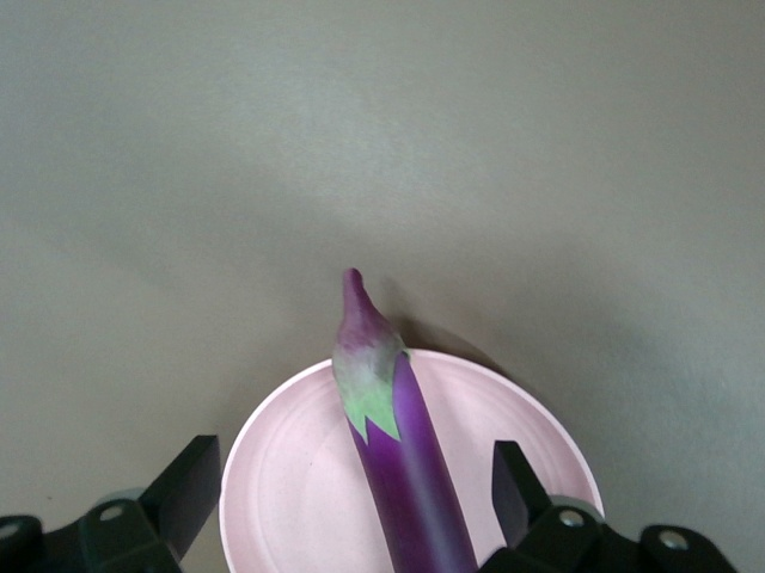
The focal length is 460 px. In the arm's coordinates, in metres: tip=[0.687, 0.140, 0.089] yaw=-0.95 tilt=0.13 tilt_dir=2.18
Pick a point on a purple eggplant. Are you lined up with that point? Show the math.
Purple eggplant: pixel (386, 412)
Going straight down, the gripper lands at: (369, 437)
Offset right in the picture ~ 0.007 m
Offset up in the picture ~ 0.011 m
Picture right, in the arm's axes = (cos(yaw), sin(yaw)) = (cos(-0.95), sin(-0.95)) = (0.582, -0.813)
Picture up, in the arm's axes = (-sin(yaw), cos(yaw)) = (0.813, 0.582)
Move = offset right * picture right + offset up * picture up = 0.007 * (0.582, -0.813) + 0.011 * (0.813, 0.582) = (0.013, 0.001) m
New position = tip + move = (0.687, 0.140) + (0.013, 0.001) = (0.700, 0.141) m
Length of the move = sqrt(0.013**2 + 0.001**2) = 0.013 m
Lined up (within 0.02 m)? 0.013 < 0.02, so yes
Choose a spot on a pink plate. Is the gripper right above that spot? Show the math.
Pink plate: pixel (299, 512)
Going straight down, the gripper lands at: (369, 437)
Offset right in the picture ~ -0.054 m
Offset up in the picture ~ -0.073 m
Picture right, in the arm's axes = (cos(yaw), sin(yaw)) = (cos(-0.95), sin(-0.95)) = (0.582, -0.813)
Picture up, in the arm's axes = (-sin(yaw), cos(yaw)) = (0.813, 0.582)
Move = offset right * picture right + offset up * picture up = -0.054 * (0.582, -0.813) + (-0.073) * (0.813, 0.582) = (-0.091, 0.001) m
New position = tip + move = (0.687, 0.140) + (-0.091, 0.001) = (0.596, 0.141) m
Length of the move = sqrt((-0.091)**2 + 0.001**2) = 0.091 m
Lined up (within 0.02 m)? 0.091 >= 0.02, so no
